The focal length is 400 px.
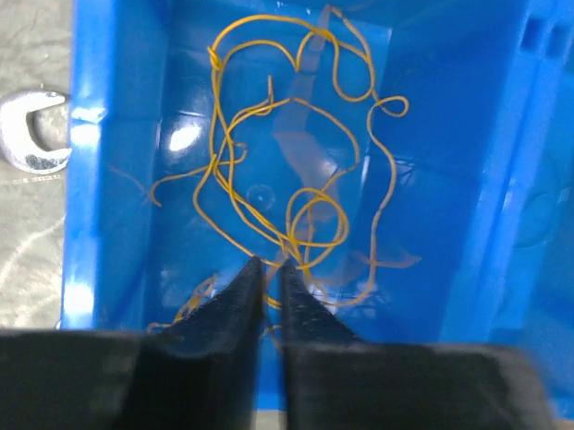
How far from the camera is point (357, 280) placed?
0.795ft

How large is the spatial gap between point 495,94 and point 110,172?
0.139m

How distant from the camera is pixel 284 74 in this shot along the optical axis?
23.0cm

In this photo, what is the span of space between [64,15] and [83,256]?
15.1 cm

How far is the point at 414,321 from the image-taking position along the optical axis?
0.581 feet

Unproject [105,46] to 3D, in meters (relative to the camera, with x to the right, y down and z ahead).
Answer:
(-0.052, -0.049, 0.115)

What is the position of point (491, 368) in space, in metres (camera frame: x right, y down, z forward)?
(0.017, 0.013, 0.033)

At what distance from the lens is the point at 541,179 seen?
277 mm

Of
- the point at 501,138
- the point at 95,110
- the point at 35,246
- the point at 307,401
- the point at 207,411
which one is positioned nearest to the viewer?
the point at 307,401

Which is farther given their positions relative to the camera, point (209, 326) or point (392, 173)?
point (392, 173)

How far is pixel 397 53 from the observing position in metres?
0.225

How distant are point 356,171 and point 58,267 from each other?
188 mm

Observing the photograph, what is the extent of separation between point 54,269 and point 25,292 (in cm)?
2.2

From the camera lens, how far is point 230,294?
0.104 m

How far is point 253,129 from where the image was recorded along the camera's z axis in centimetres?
23.3

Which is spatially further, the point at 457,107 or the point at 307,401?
the point at 457,107

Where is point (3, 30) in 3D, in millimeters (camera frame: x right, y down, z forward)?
(-145, -94, 203)

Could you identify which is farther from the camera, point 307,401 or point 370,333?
point 370,333

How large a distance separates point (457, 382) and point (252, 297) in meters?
0.075

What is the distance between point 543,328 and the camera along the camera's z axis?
0.284 m

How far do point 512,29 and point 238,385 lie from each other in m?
0.148

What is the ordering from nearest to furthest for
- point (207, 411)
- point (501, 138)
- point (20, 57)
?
point (207, 411) → point (501, 138) → point (20, 57)

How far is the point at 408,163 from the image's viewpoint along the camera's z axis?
0.663 ft
